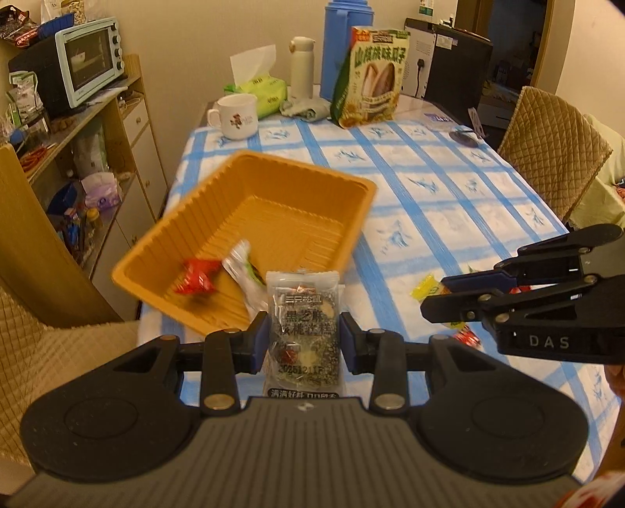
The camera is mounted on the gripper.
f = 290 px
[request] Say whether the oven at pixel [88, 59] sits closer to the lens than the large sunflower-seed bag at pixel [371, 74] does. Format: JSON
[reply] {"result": false}
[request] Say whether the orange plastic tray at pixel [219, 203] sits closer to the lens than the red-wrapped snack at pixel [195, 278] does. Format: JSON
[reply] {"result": false}
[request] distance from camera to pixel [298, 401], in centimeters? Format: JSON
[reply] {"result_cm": 6.0}
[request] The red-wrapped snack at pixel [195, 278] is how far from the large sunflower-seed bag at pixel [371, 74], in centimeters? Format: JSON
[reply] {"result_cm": 55.5}
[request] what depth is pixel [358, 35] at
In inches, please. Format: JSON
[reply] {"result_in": 18.1}
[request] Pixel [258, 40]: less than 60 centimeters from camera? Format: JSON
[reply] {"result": false}
